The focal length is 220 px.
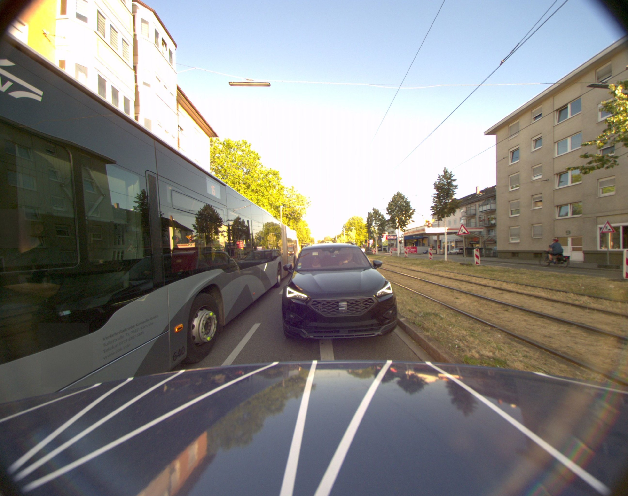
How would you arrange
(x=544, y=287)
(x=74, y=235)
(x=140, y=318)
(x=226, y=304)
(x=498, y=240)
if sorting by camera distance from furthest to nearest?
(x=498, y=240), (x=544, y=287), (x=226, y=304), (x=140, y=318), (x=74, y=235)

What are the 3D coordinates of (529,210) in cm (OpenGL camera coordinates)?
(2044, 382, -2109)

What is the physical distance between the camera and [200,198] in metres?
3.17

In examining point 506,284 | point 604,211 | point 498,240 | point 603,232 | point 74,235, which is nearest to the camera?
point 74,235

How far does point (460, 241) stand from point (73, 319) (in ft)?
218

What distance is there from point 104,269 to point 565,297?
10.6m

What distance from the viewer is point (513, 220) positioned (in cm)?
2276

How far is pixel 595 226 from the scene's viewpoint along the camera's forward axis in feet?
53.0

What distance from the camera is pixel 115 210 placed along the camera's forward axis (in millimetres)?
1847

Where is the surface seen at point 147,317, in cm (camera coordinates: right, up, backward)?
(-162, -65, -213)

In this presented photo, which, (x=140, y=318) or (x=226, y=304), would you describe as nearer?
(x=140, y=318)

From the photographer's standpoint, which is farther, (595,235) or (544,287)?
(595,235)

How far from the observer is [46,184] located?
4.51 feet

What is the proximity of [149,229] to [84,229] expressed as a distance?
55cm

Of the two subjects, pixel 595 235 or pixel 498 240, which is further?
pixel 498 240

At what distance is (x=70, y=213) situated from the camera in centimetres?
153

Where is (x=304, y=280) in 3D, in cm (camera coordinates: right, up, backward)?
(-19, -56, -415)

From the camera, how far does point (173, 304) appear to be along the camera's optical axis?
2469 mm

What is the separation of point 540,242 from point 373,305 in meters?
26.0

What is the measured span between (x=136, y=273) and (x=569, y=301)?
9.58 m

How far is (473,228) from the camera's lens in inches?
1696

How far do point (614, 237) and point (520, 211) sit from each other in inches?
262

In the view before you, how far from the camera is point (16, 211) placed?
1.27 m
